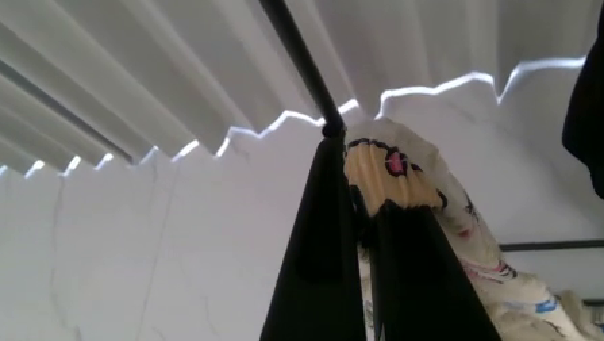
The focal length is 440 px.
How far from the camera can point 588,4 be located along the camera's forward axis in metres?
1.167

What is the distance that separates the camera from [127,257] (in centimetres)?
148.7

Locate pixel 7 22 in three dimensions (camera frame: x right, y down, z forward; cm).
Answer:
(-75.5, -38.0, 112.9)

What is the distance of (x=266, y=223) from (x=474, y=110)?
2.389 feet

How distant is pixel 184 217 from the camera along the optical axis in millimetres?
1485

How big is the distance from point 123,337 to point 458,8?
1.374m

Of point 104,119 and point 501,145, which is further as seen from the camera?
point 104,119

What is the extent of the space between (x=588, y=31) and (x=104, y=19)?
53.08 inches

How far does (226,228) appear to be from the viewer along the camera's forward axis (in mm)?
1416

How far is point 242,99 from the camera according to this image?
4.918 feet

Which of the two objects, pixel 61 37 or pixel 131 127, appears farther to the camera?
pixel 131 127

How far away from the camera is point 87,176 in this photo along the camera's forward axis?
1706 millimetres

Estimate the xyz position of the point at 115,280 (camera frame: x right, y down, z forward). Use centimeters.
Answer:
(-60.8, 36.0, 146.2)

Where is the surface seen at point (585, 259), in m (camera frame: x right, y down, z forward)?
(0.690, 0.216, 1.047)

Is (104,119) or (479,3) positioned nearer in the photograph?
(479,3)

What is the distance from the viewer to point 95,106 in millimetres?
1440

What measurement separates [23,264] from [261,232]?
0.927m

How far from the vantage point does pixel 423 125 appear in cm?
135.7

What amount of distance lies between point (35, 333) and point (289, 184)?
3.159 feet

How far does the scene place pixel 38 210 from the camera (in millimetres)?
1712

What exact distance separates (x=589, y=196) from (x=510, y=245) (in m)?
0.243
